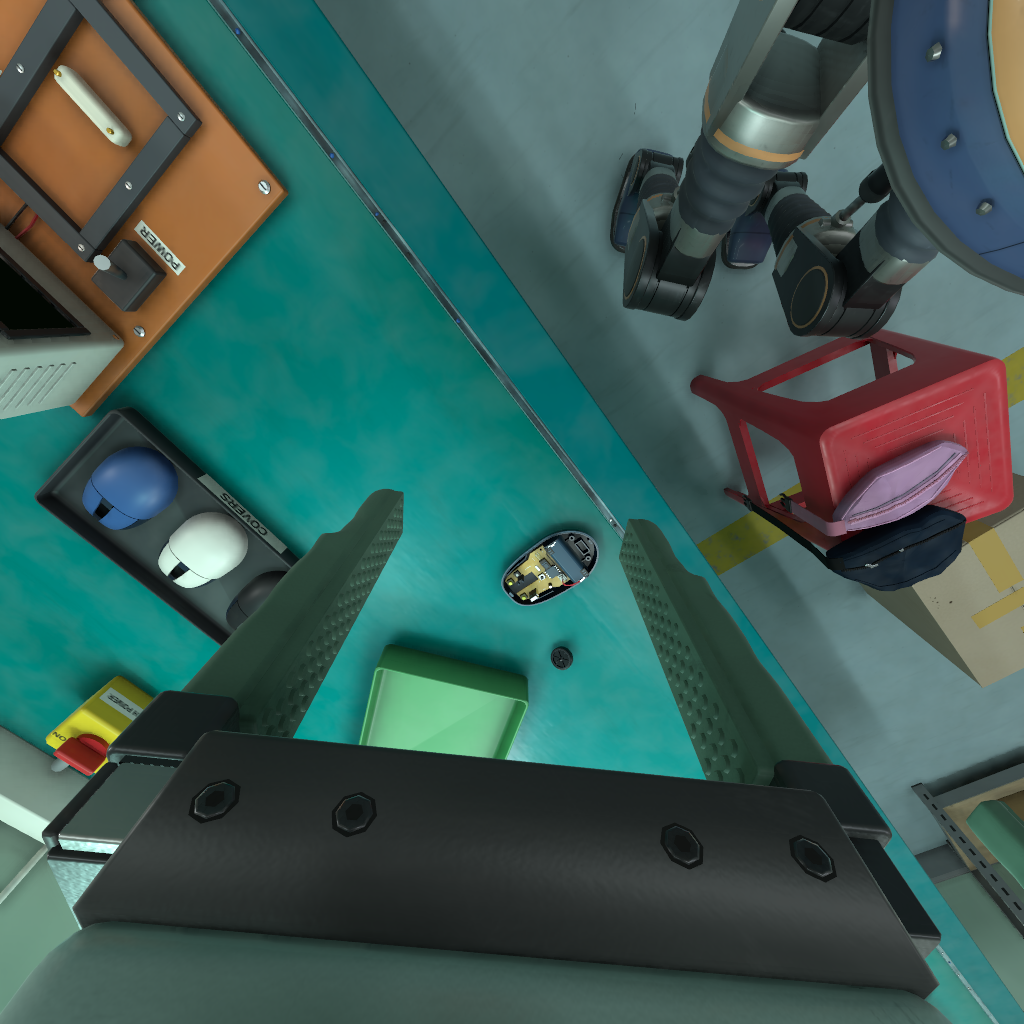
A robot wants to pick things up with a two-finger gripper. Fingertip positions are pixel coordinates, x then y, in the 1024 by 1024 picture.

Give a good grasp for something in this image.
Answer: [[541, 655], [581, 651]]

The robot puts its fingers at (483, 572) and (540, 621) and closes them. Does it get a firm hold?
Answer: No

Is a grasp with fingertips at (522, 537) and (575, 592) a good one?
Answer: Yes

